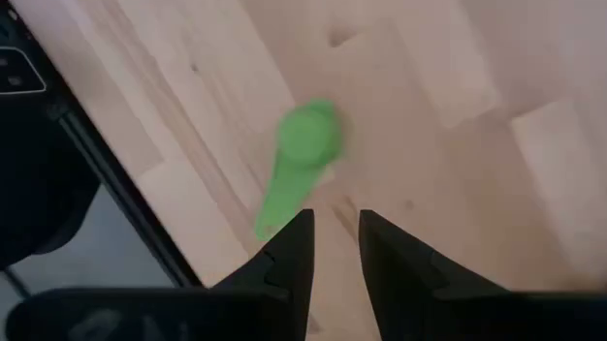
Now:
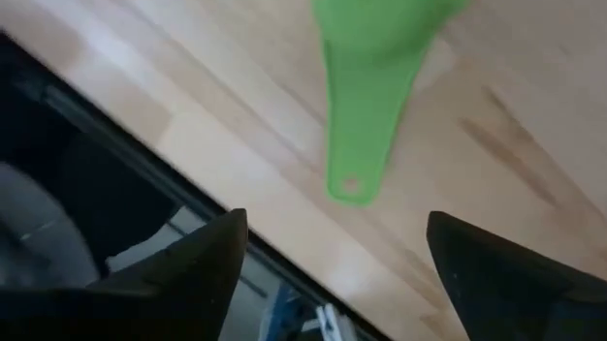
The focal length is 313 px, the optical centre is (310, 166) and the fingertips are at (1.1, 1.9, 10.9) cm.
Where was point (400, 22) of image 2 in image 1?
[314, 155]
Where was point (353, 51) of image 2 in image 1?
[291, 159]
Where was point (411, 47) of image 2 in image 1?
[316, 166]
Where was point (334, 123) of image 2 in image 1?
[270, 193]
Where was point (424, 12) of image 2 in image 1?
[324, 154]
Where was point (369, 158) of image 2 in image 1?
[283, 216]
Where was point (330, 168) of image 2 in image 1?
[259, 218]
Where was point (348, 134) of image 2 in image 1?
[276, 200]
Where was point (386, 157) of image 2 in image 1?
[293, 218]
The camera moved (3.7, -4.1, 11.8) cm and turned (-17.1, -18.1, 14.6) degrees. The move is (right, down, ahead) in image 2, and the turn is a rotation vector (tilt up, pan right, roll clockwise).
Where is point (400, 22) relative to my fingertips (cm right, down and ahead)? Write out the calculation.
Match in image 1: (314, 155)
Lens distortion: small
With the camera's turn undone = (314, 155) rotated by (17.1, 18.1, -14.6) degrees = (403, 40)
Parallax in y = 40 - 22 = 18 px
Pixels from centre = 40 - 166 = -126 px
Depth = (focal length * move down - pixels from centre * move ahead) / parallax = (313 * (-4.1) - (-126) * 11.8) / 18 = (-1283.3 - (-1486.8)) / 18 = 203.5 / 18 = 11.3 cm
Right of the camera = (x - centre x) * depth / focal length = (400 - 310) * 11.3 / 313 = 3.2 cm
Down from the camera = (y - centre y) * depth / focal length = (22 - 166) * 11.3 / 313 = -5.2 cm
From the fingertips = (right, down, depth) - fingertips = (3.2, -5.2, 11.3) - (1.1, 1.9, 10.9) = (2.1, -7.1, 0.4) cm
Would closing now pinch that exact spot? no
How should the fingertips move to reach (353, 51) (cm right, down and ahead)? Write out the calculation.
Match in image 1: (291, 159)
Lens distortion: small, but there's too little parallax to triangulate reliably
Depth ≈ 12.2 cm
Right of the camera = (x - centre x) * depth / focal length = (353 - 310) * 12.2 / 313 = 1.7 cm
Down from the camera = (y - centre y) * depth / focal length = (51 - 166) * 12.2 / 313 = -4.5 cm
From the fingertips = (right, down, depth) - fingertips = (1.7, -4.5, 12.2) - (1.1, 1.9, 10.9) = (0.6, -6.4, 1.3) cm
Would closing now pinch that exact spot? no
